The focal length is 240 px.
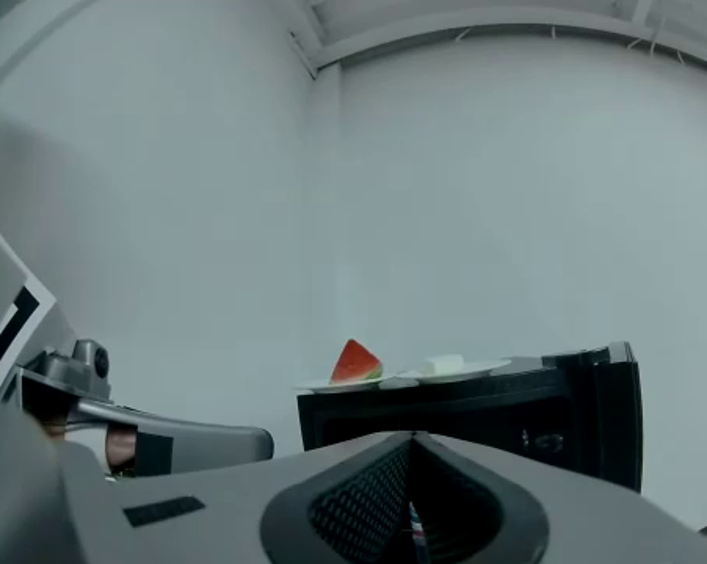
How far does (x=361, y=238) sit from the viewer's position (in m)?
0.798

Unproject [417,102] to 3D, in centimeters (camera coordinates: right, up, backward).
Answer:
(23.2, 78.5, -89.3)

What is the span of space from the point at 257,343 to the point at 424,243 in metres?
0.551

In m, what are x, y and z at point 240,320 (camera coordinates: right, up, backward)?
(-0.285, -0.089, -0.587)

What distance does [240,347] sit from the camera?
22.23 inches

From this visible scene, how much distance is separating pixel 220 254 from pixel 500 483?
663 millimetres

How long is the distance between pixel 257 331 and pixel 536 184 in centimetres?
94.2

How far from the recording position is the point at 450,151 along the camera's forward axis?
759mm

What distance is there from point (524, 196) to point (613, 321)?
0.469m

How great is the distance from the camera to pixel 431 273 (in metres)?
0.670

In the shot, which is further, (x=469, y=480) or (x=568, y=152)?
(x=568, y=152)

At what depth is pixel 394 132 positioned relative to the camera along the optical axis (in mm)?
884

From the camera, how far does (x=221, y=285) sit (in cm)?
56.6

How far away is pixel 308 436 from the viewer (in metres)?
0.278

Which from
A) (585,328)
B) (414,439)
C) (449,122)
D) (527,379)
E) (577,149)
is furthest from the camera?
(449,122)

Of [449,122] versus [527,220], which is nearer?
[527,220]

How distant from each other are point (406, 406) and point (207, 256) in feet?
1.792

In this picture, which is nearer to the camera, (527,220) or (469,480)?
(469,480)

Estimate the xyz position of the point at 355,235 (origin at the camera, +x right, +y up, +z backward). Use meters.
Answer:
(0.003, 0.156, -0.811)

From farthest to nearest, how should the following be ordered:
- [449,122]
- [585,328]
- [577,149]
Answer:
[449,122], [577,149], [585,328]

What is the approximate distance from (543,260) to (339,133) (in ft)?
3.128

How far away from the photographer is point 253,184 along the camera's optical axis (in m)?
0.723

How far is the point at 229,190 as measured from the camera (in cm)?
64.0
